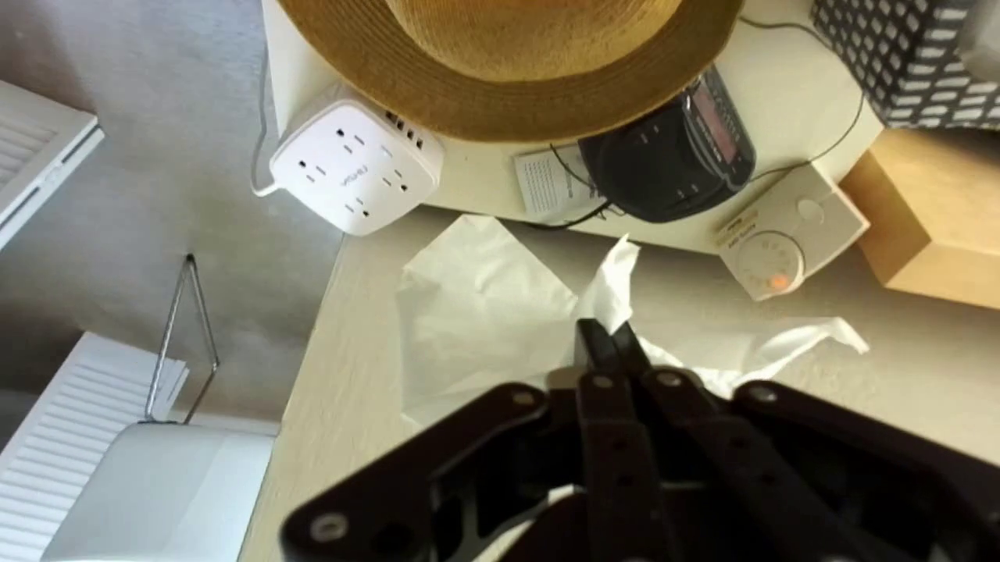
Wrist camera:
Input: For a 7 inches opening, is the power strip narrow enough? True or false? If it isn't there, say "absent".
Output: True.
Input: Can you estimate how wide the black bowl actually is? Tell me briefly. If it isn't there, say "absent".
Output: absent
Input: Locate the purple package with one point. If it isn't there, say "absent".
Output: absent
